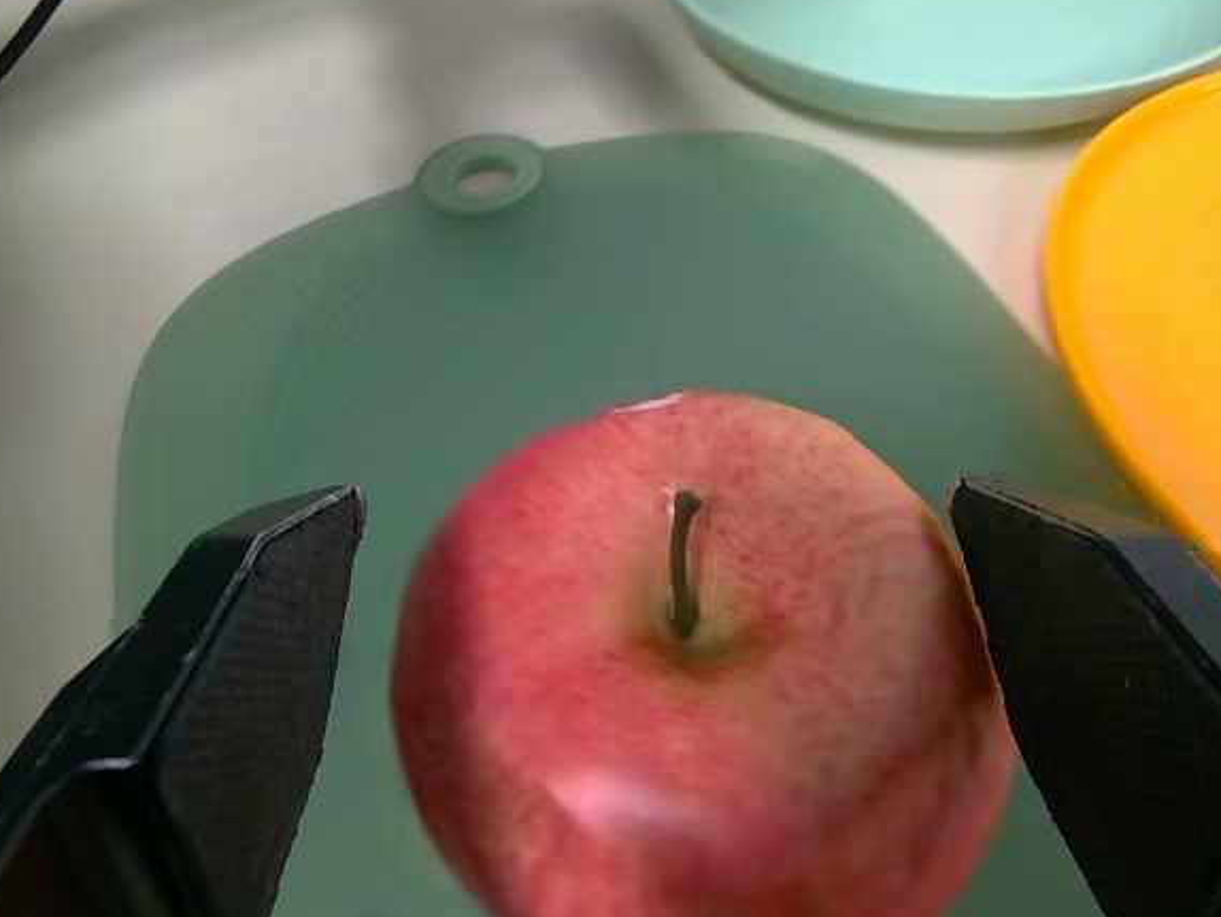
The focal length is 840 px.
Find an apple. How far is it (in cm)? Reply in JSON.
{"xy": [700, 720], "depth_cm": 8.2}
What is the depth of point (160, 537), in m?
0.19
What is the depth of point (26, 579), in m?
0.19
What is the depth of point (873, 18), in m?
0.28
